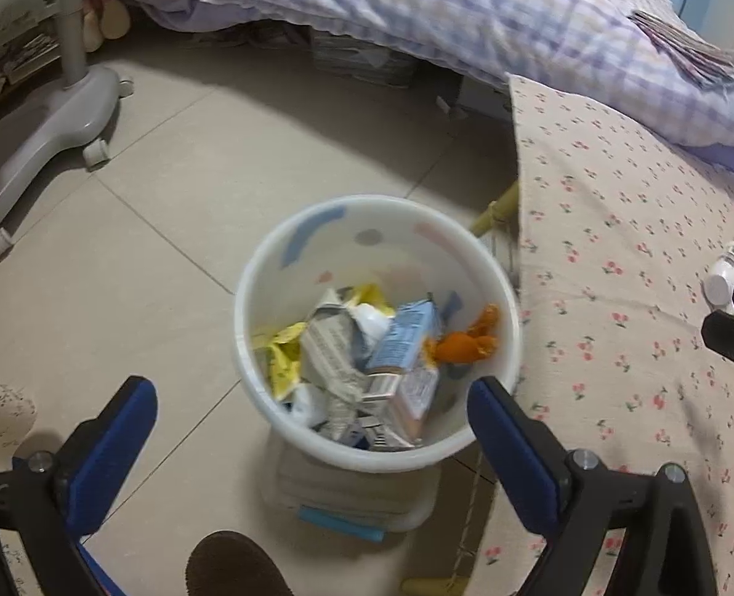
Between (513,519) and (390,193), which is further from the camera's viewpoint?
(390,193)

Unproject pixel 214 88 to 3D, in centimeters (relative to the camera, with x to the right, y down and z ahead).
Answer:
(-37.8, -54.1, 81.1)

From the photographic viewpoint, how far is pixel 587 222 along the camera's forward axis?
279 mm

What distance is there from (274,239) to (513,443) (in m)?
0.196

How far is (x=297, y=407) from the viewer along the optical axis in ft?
0.933

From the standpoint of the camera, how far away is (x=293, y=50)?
0.926 metres

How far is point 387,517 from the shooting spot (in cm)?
32.8

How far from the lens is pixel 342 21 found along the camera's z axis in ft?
1.786

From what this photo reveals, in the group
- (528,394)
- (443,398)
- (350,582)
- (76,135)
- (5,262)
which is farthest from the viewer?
(76,135)

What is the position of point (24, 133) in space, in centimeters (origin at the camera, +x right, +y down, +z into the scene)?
(-78.9, -38.3, 54.9)

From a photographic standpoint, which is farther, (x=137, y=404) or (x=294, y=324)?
(x=294, y=324)

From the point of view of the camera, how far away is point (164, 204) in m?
0.622

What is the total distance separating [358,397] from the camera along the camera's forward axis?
0.233 metres

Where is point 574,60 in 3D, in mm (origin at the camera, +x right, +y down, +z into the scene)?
(308, -321, 398)

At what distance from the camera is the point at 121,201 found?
615mm

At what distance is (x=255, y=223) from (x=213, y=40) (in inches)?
30.53

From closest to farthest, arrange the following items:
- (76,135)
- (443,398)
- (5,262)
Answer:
(443,398) → (5,262) → (76,135)

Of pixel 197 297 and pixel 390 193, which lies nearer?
pixel 197 297

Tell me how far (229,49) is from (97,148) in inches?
21.96

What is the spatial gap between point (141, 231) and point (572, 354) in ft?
2.200

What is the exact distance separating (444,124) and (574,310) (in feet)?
2.328

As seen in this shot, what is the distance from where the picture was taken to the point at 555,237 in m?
0.270

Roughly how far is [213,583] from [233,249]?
499 mm
